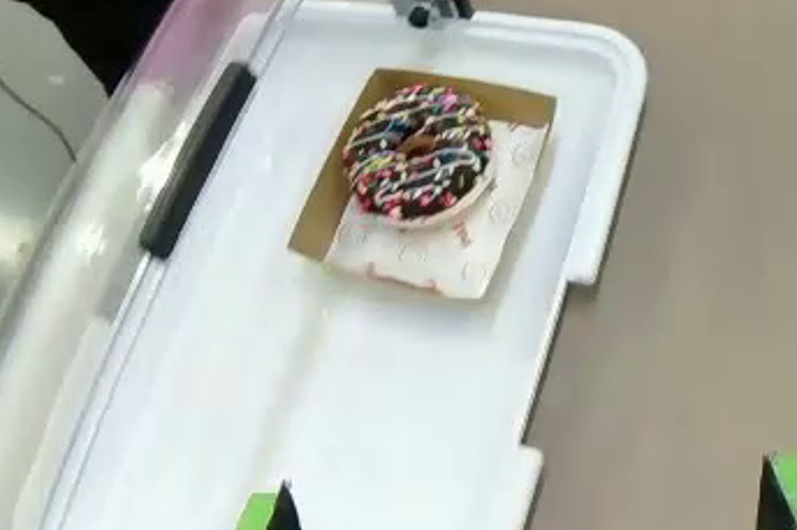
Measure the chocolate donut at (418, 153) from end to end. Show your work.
Real span ~ 9.1 cm
Edges: (352, 190), (487, 122)
Span in the image = sqrt((487 - 352)**2 + (190 - 122)**2) = 151 px
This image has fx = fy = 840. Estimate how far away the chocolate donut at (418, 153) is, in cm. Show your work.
Distance from the camera = focal length * real span / span in the image = 840 * 9.1 / 151 = 50.6 cm
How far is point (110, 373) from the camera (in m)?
0.308
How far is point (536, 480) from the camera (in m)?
0.423
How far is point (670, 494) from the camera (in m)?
0.428
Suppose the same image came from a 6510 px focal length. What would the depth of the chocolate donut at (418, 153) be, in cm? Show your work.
Distance from the camera = focal length * real span / span in the image = 6510 * 9.1 / 151 = 392.3 cm
